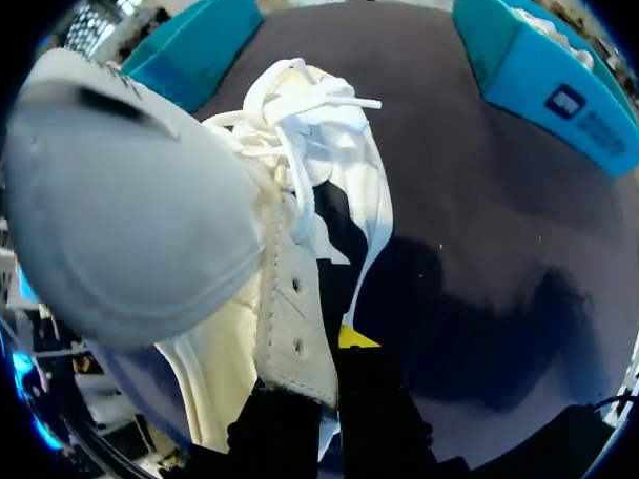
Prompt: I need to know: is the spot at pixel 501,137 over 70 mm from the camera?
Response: yes

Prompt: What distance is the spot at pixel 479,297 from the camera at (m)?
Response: 0.164 m or so.

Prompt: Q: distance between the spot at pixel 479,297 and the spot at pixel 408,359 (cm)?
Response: 9.1 cm

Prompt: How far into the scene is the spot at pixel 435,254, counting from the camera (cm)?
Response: It's roughly 18.1 cm from the lens.

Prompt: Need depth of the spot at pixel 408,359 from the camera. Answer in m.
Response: 0.174 m.

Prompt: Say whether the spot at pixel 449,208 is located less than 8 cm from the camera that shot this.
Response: no

